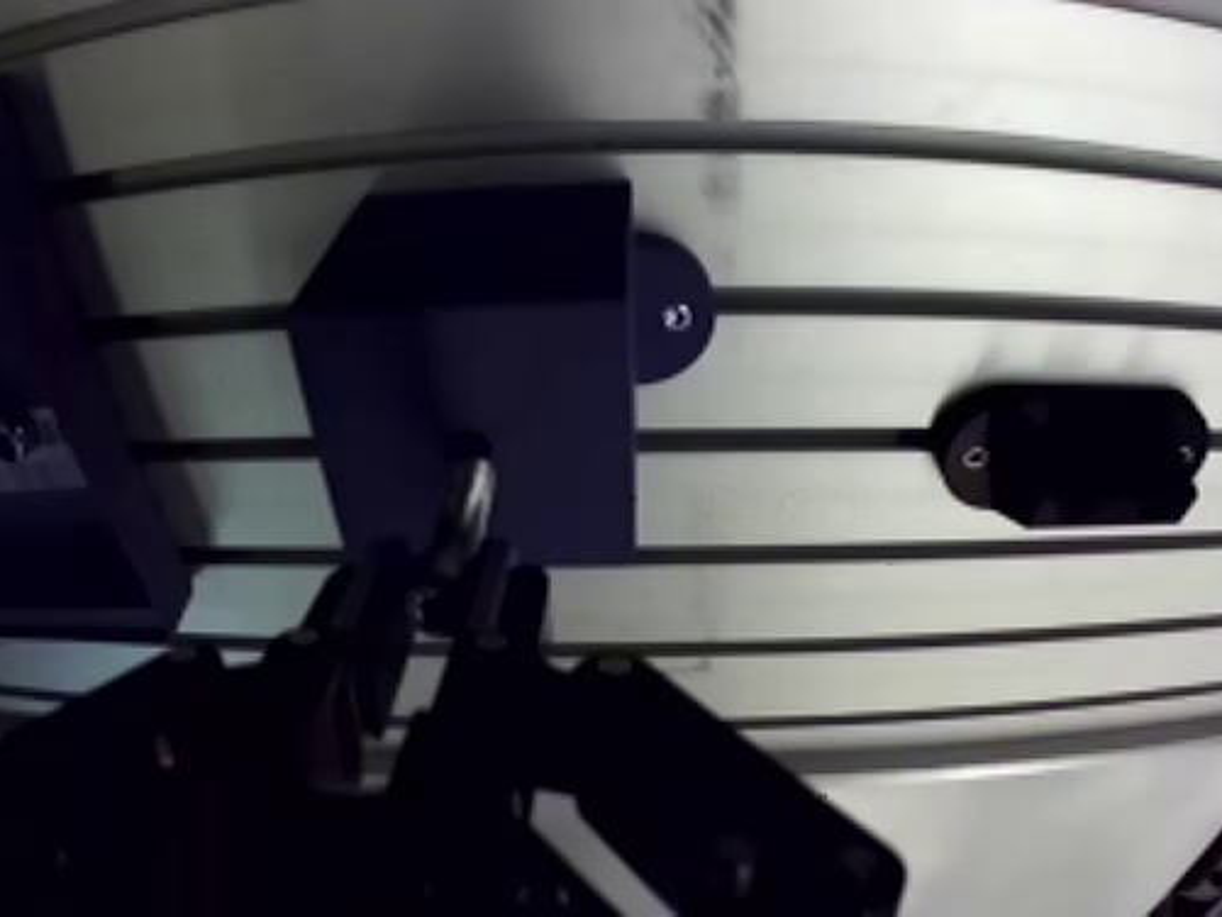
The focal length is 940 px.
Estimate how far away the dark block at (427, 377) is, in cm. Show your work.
Physical size ≈ 7.3 cm
Endpoints: (304, 380), (633, 372)
Apparent size = sqrt((633 - 304)^2 + (380 - 372)^2) = 329 px
Distance = focal length * physical size / apparent size = 940 * 7.3 / 329 = 20.9 cm
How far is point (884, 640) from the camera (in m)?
0.361
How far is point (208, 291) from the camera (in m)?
0.264
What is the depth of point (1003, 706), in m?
0.390
